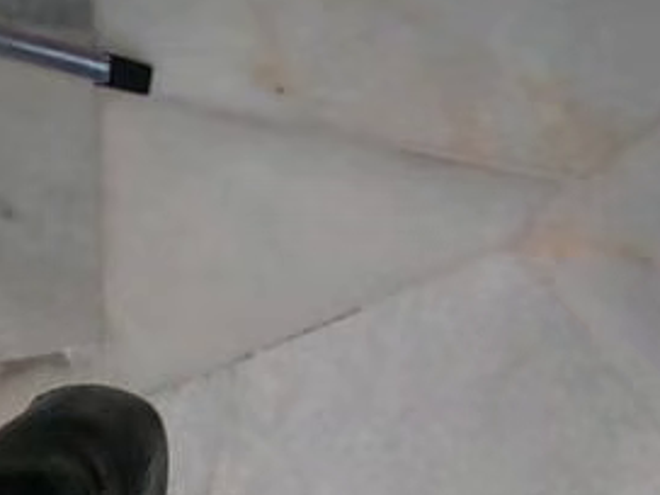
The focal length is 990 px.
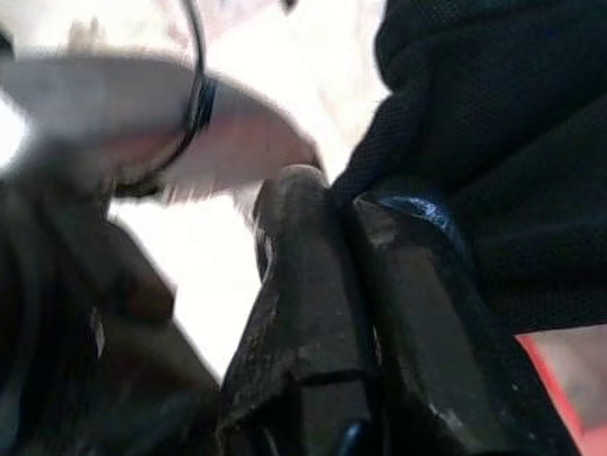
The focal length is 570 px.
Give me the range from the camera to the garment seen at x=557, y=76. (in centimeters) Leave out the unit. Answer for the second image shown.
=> 9.3
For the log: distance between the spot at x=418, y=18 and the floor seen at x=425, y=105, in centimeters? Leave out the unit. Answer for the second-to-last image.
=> 5.7
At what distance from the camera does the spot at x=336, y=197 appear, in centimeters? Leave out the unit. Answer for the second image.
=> 10.0
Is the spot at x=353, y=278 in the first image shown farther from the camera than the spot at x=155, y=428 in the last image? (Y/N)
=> Y
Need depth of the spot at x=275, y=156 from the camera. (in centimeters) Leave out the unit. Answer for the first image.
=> 69.6
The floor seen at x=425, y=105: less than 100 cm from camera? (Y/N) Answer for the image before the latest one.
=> Y
